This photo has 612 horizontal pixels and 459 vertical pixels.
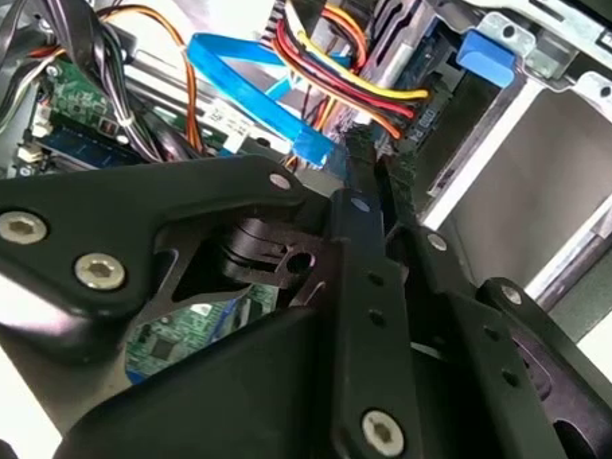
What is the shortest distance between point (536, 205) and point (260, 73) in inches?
6.76

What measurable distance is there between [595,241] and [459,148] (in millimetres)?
53

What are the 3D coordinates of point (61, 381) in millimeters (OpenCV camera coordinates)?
(-30, 19, 68)

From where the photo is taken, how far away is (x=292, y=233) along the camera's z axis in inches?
4.50

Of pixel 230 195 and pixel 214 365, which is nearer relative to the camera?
pixel 214 365

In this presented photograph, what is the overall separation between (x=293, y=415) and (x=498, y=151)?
0.839 ft

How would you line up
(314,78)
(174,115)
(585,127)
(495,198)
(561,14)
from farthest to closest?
(174,115) → (495,198) → (585,127) → (314,78) → (561,14)

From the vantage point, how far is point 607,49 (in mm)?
136

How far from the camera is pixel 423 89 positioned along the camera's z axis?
161 mm

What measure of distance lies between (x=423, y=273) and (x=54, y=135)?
0.265 m

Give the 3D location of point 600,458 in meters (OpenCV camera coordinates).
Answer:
(0.051, 0.039, 0.090)

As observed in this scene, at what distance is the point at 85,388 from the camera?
2.71 inches

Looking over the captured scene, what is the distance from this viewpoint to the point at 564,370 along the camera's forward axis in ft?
0.332

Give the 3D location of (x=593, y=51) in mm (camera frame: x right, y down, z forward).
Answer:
(77, -47, 137)

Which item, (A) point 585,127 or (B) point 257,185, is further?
(A) point 585,127

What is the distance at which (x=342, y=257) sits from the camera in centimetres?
9.3

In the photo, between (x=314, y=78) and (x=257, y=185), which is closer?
(x=257, y=185)

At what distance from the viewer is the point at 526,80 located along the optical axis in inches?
6.15

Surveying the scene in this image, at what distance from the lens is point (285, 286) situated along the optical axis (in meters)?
0.115

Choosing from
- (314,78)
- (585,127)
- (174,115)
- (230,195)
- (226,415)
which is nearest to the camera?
(226,415)

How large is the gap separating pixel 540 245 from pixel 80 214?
0.189 meters

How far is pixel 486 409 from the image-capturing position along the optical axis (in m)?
0.076

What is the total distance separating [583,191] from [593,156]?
0.60 inches
